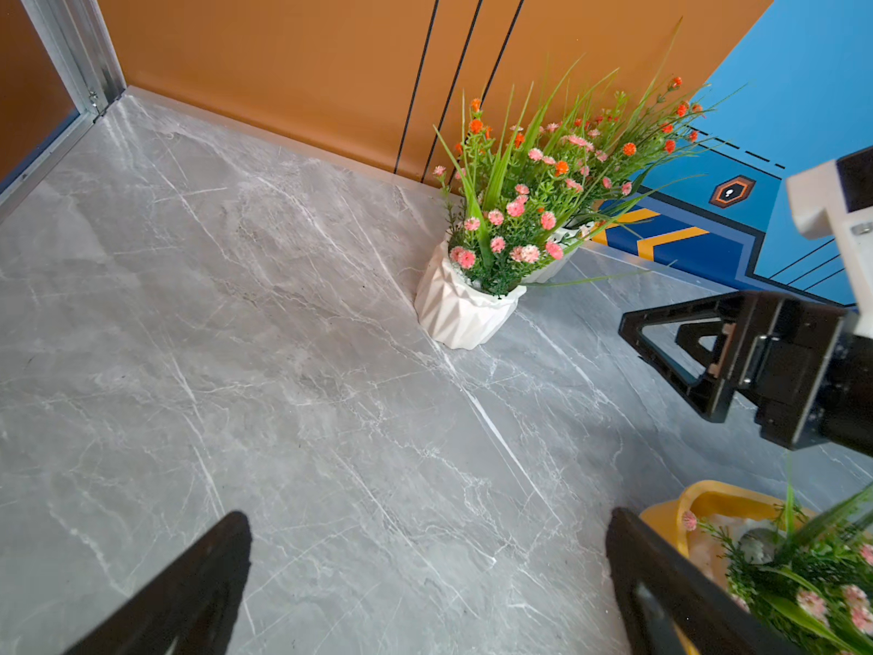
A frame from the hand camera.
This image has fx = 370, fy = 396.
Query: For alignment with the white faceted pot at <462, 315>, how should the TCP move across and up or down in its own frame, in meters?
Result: 0.027 m to the right / 0.051 m down
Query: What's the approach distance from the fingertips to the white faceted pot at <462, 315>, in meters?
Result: About 0.222 m
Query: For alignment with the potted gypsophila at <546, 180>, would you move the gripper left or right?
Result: Right
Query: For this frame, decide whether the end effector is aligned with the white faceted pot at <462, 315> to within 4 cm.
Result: No
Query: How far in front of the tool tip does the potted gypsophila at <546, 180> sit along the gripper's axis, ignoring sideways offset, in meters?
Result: About 0.215 m
